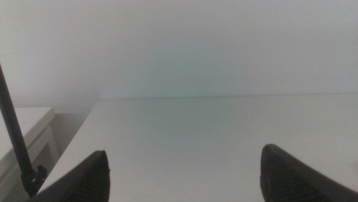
To reach the thin dark rod at (15, 140), the hand has to go left.
Moving straight along its axis, the tool tip reaches the level of the thin dark rod at (15, 140) after 28.7 cm.
